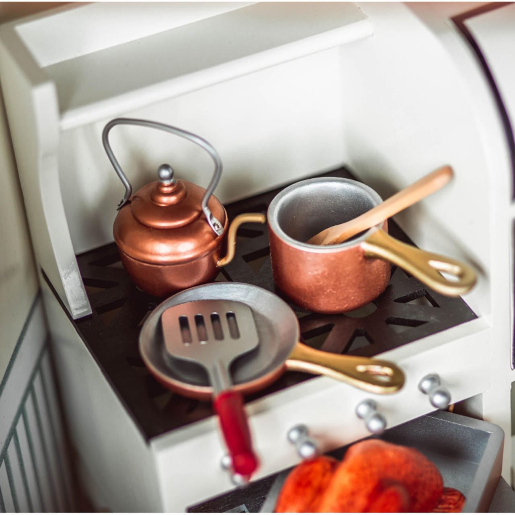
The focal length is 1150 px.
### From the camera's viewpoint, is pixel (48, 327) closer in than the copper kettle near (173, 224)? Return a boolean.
false

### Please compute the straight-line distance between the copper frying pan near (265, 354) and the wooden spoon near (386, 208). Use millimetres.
28 millimetres

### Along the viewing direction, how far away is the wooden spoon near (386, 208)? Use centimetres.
17.2 centimetres

